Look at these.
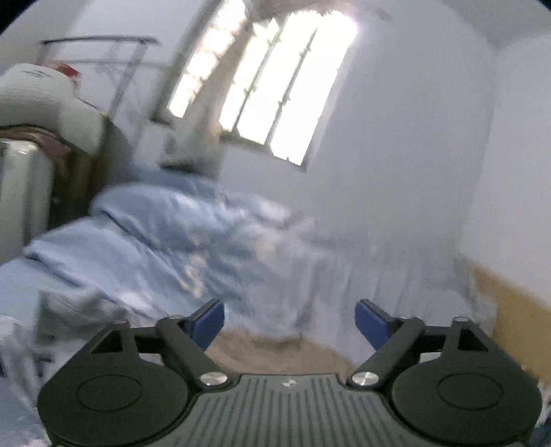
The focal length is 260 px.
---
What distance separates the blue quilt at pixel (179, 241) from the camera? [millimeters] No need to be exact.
843mm

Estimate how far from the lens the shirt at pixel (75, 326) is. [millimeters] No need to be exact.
304mm

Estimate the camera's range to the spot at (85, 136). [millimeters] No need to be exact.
700mm

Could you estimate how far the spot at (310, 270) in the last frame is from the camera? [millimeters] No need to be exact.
919mm

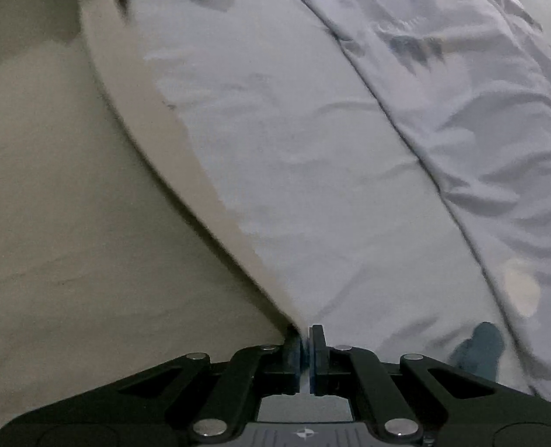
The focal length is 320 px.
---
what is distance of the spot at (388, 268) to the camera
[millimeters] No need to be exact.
296mm

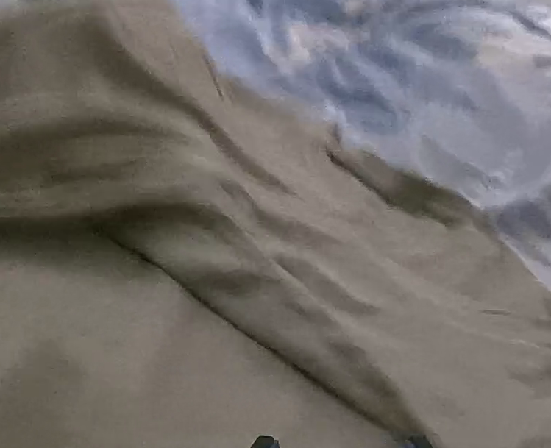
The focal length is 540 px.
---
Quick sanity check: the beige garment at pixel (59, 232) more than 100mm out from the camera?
yes

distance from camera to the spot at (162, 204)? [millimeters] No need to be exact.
285mm

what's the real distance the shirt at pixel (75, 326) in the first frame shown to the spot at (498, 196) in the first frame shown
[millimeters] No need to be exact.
1926mm

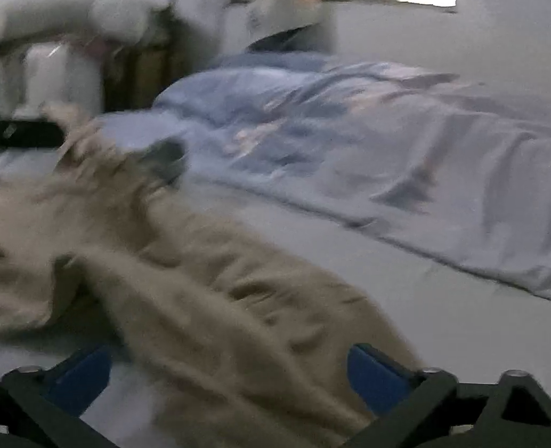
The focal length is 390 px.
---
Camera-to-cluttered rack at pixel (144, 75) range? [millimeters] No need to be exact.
1451mm

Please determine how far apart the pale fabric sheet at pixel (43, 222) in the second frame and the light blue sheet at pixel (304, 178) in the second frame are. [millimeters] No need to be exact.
212mm

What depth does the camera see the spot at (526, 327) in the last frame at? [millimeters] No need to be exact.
370mm

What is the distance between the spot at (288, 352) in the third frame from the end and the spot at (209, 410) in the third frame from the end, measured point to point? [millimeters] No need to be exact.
43mm

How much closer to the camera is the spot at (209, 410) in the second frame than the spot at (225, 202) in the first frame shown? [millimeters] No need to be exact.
1075mm

